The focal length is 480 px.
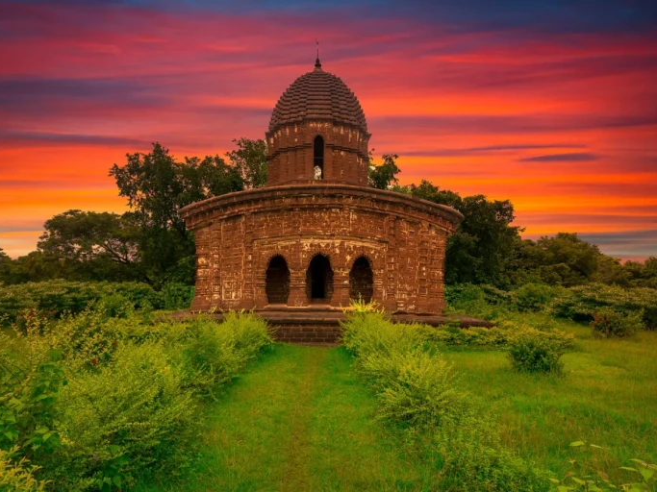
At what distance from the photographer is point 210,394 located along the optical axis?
8372mm

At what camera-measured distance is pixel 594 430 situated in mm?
6671

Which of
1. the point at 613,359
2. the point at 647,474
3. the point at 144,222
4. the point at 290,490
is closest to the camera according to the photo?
the point at 647,474

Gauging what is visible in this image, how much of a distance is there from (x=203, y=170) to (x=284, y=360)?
22058 mm

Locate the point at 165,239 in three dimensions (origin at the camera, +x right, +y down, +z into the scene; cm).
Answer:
(-1098, -43, 3187)

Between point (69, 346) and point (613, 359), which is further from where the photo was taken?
point (613, 359)

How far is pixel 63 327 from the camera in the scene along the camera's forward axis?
5.77 meters

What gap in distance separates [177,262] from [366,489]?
28859 mm

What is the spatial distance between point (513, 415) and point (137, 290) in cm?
2541

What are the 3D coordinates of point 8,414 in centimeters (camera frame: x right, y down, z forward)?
(-266, 140, 390)

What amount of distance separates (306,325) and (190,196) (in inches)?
712

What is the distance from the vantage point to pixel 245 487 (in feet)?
17.3

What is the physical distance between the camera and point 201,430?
684cm

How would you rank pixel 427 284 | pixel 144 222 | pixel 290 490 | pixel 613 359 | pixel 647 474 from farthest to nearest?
pixel 144 222 → pixel 427 284 → pixel 613 359 → pixel 290 490 → pixel 647 474

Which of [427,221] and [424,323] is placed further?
[427,221]

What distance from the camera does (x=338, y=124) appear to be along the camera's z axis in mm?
22248

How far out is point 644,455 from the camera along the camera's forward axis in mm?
5857

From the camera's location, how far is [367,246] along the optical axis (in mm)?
19022

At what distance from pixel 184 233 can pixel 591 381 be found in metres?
27.9

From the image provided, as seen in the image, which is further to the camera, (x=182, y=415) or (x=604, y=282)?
(x=604, y=282)

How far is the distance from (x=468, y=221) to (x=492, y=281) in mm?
4425

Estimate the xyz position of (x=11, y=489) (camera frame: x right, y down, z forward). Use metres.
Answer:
(-2.15, 1.65, 3.17)

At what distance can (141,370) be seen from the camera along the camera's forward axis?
20.4 ft
